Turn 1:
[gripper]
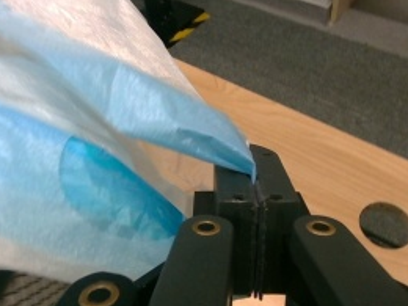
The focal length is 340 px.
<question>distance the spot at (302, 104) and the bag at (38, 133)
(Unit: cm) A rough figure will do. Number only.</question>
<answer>118</answer>
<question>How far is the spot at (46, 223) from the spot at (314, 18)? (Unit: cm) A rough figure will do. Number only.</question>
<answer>160</answer>
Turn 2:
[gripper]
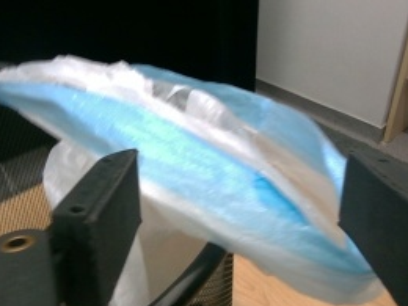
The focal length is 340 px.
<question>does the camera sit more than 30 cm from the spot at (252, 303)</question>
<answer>yes</answer>
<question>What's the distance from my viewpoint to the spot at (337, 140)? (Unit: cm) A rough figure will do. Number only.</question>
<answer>157</answer>
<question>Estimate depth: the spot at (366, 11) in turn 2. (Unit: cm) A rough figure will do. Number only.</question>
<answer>132</answer>
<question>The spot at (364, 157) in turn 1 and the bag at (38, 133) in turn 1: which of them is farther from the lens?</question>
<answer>spot at (364, 157) in turn 1</answer>
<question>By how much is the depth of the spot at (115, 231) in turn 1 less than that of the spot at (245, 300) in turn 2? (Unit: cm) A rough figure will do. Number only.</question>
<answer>28</answer>
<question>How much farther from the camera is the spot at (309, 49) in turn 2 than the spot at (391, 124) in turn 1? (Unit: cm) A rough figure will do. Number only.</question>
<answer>53</answer>
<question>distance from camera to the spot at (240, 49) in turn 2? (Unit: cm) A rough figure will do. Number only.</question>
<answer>158</answer>
